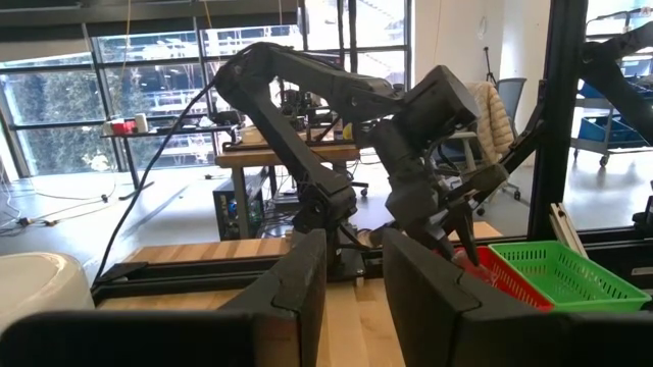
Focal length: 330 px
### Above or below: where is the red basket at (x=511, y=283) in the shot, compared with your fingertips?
The red basket at (x=511, y=283) appears below the fingertips in the shot.

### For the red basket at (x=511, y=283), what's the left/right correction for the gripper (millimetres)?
From here, 232mm right.

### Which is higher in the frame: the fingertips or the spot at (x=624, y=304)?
In the frame, the fingertips appear higher than the spot at (x=624, y=304).

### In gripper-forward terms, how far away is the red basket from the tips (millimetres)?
Approx. 270mm.

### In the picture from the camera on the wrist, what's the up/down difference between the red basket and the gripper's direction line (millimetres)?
Target offset 215mm down.

